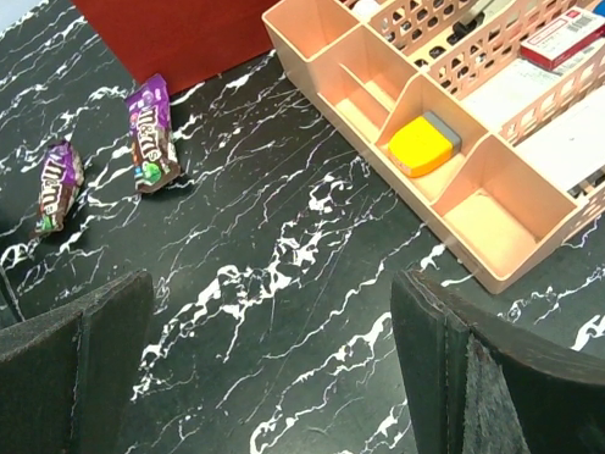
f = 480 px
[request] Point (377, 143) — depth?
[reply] 43.3 cm.
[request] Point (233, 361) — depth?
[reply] 43.0 cm.
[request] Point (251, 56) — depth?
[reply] 56.3 cm.
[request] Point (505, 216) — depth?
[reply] 41.6 cm.
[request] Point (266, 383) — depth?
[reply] 41.4 cm.
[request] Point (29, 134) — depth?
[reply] 61.2 cm.
